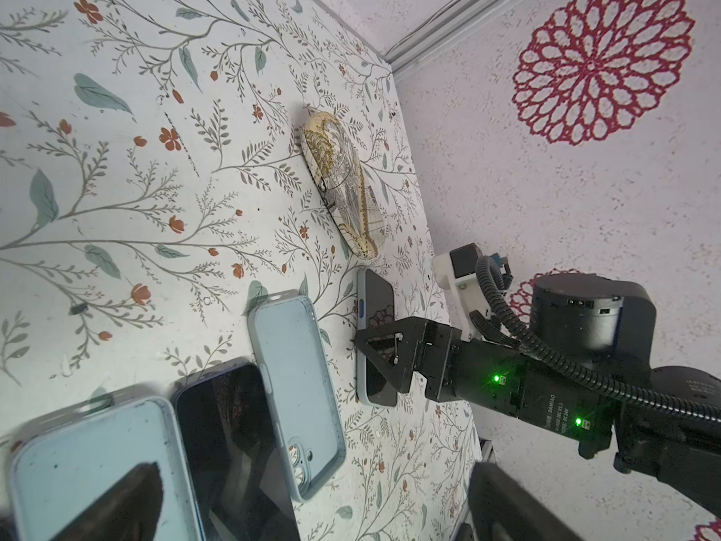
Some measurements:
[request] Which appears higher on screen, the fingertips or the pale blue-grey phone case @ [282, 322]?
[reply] The pale blue-grey phone case @ [282, 322] is higher in the photo.
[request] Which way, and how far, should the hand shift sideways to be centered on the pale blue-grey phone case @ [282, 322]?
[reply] Looks like 3.2 cm to the left.
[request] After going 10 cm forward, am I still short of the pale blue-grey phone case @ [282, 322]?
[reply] Yes.
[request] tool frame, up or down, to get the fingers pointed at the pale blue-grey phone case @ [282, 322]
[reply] It's down in the gripper's frame.
